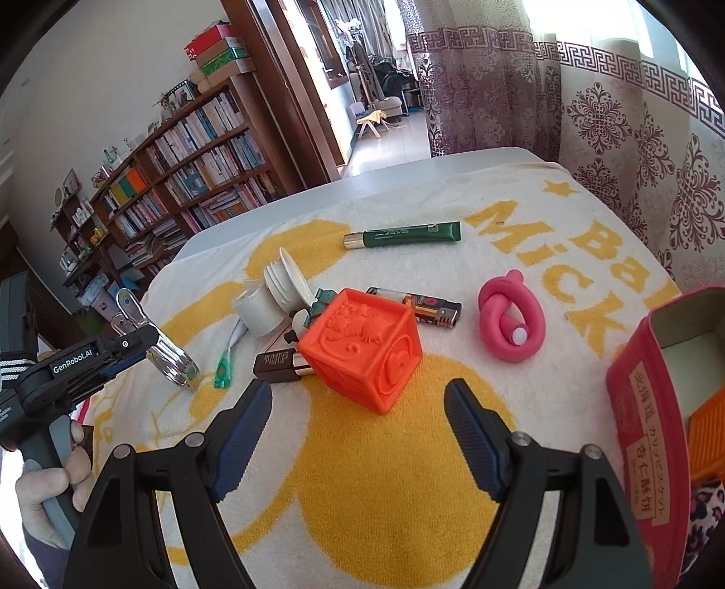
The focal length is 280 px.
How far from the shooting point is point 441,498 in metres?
0.122

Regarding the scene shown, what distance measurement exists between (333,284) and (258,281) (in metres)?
0.074

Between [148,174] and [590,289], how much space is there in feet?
6.572

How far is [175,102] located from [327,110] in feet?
5.381

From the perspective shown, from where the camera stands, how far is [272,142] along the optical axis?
1.171 metres

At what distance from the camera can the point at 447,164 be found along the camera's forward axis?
1.363 feet

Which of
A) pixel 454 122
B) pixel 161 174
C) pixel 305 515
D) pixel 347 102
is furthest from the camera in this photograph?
pixel 347 102

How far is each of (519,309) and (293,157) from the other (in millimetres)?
1520

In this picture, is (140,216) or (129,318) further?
(140,216)

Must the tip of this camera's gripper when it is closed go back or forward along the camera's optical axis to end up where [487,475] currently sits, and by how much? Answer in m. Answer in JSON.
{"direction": "back", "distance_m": 0.064}

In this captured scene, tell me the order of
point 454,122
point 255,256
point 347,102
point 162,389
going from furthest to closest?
point 347,102 > point 454,122 > point 255,256 > point 162,389

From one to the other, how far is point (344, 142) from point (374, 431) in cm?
303.4

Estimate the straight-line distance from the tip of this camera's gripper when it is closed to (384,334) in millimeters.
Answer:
36

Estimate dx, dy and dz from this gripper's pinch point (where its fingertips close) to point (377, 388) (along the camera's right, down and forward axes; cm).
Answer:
(1.1, 0.8, 2.5)

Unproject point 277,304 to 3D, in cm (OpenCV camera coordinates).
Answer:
(-7.0, -0.4, 24.1)

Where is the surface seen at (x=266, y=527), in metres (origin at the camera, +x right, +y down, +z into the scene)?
(-0.059, 0.142, 0.133)

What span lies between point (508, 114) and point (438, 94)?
0.506 feet

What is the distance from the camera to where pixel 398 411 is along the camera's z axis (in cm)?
16.9

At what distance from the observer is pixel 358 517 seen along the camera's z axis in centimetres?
12.8

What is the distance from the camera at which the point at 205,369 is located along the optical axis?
0.251m

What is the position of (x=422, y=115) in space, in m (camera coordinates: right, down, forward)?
(0.967, -2.871, 3.303)

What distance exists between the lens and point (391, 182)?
415 mm

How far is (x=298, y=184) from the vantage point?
4.646 feet

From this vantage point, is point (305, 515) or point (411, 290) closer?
point (305, 515)

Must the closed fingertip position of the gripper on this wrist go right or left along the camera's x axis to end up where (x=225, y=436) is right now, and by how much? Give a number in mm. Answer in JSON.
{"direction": "left", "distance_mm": 42}

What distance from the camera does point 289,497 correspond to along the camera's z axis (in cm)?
14.6

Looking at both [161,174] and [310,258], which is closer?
[310,258]
